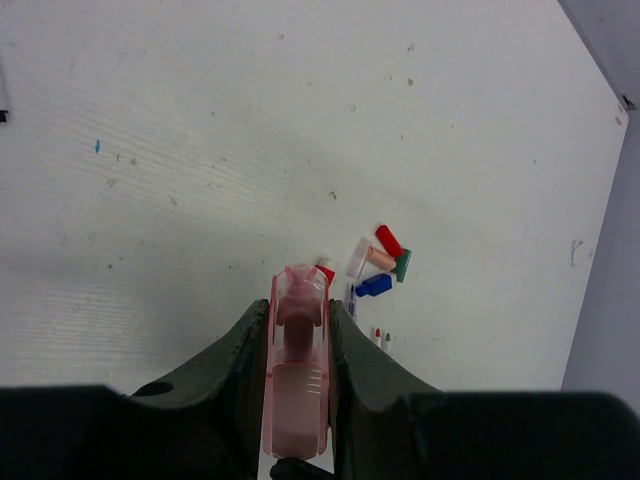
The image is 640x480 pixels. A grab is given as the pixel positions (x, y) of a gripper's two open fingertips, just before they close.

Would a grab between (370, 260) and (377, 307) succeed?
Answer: Yes

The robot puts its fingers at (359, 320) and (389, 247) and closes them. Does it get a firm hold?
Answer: No

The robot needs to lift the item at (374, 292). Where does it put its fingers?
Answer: [[367, 266], [373, 304]]

